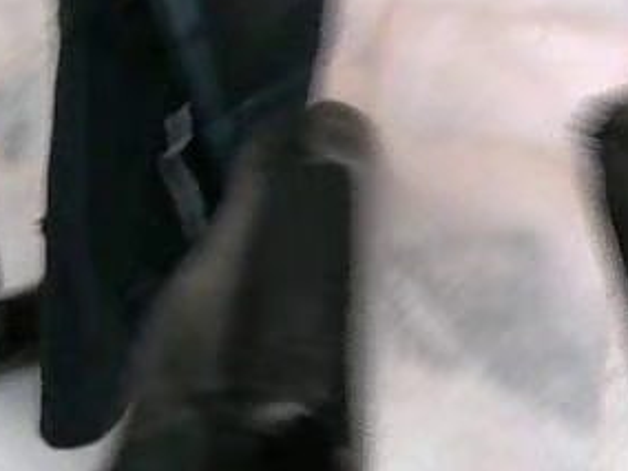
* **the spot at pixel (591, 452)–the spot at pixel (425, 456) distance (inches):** 5.5
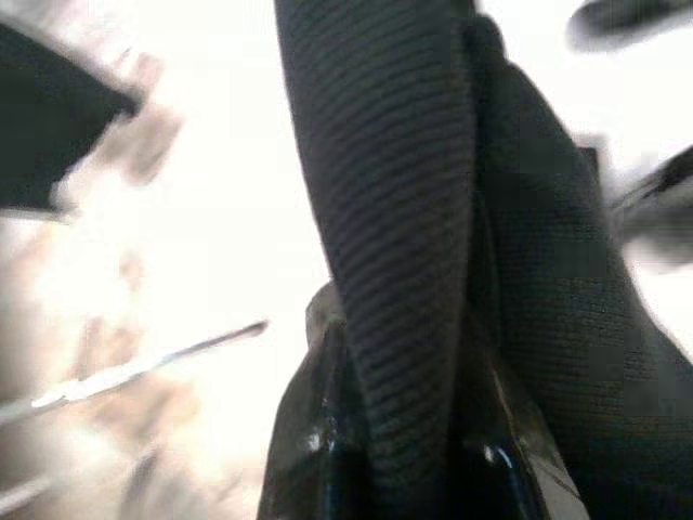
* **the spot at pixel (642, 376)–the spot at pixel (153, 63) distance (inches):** 45.4
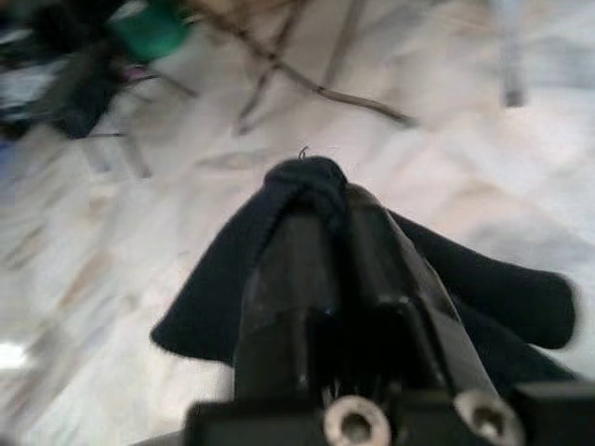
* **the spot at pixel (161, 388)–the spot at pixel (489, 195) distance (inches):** 36.4
